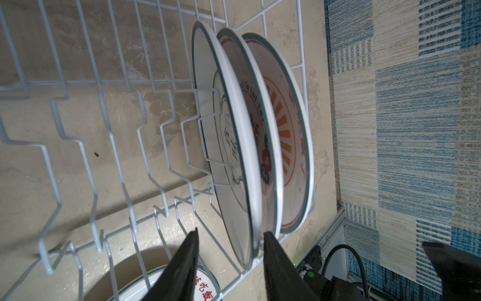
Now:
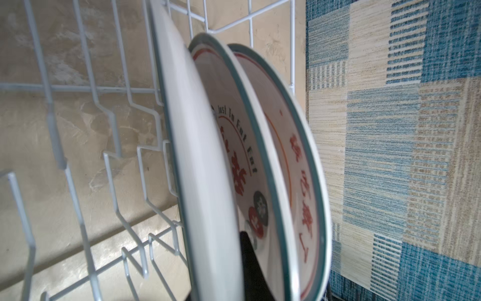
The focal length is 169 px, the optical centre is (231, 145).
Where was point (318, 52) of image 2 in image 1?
[340, 34]
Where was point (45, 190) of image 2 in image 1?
[125, 153]
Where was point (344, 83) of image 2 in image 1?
[370, 62]
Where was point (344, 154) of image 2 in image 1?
[375, 136]
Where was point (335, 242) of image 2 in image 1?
[372, 231]
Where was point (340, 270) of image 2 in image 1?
[380, 260]
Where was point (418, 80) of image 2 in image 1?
[458, 47]
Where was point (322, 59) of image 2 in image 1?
[344, 41]
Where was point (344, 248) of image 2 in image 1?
[383, 237]
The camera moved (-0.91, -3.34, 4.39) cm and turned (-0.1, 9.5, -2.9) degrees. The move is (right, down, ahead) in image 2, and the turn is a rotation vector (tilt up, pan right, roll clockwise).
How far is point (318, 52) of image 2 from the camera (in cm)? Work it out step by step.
Same point in image 1: (340, 34)
Lens distortion: small, but non-square pixels can throw off triangulation
Depth ~ 53.0 cm
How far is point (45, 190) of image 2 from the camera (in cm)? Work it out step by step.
Same point in image 1: (125, 153)
Lens distortion: small
Without the rotation = (125, 153) rotated by (0.1, -9.5, 2.9) degrees = (81, 147)
Parallax in y = 147 - 190 = -43 px
Pixels from centre = 147 - 145 = 2 px
Depth = (focal length * move down - pixels from centre * move ahead) / parallax = (169 * (-3.34) - 2 * 4.39) / (-43) = (-564.46 - 8.78) / (-43) = -573.24 / (-43) = 13.3 cm
